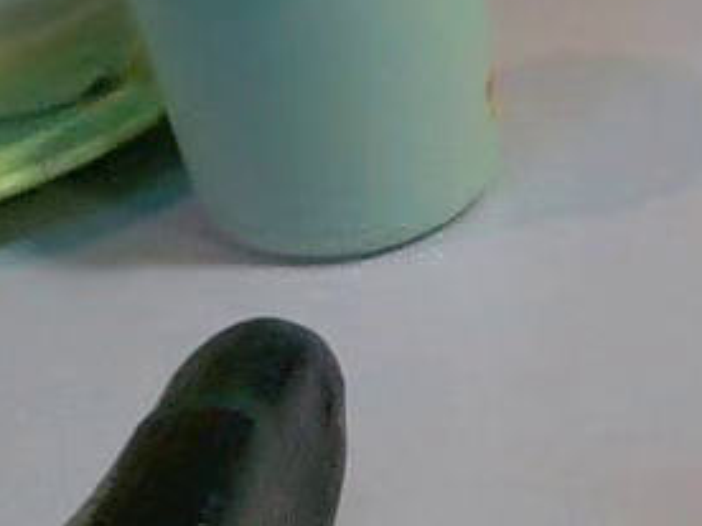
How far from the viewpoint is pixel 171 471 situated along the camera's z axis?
7.3 cm

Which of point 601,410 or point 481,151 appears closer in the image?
point 601,410

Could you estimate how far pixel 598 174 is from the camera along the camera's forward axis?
24.7 cm

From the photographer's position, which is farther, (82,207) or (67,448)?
(82,207)

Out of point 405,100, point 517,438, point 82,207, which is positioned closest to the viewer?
point 517,438

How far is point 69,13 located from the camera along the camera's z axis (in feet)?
0.94

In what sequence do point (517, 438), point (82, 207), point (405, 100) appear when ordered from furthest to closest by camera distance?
point (82, 207) > point (405, 100) > point (517, 438)

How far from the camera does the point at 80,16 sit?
28.9 cm

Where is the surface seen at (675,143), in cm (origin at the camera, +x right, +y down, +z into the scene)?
(8.2, -3.1, 25.2)

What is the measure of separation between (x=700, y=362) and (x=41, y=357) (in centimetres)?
14.1

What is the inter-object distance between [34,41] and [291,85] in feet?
0.35

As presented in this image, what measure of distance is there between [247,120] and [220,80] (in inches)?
0.40

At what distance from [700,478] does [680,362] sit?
0.03 meters

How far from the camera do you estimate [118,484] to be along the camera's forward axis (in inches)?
2.91

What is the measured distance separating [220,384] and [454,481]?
10.3cm

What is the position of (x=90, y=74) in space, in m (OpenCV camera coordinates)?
(-0.074, -0.054, 0.311)

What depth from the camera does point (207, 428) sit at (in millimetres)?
78

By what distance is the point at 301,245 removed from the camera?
0.24 metres

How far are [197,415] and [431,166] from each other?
0.525 feet

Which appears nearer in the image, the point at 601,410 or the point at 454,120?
the point at 601,410

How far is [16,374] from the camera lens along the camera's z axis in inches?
9.08

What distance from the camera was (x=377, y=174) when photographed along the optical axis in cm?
22.8

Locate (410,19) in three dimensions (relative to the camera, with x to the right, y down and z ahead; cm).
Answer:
(1.2, -5.0, 21.2)
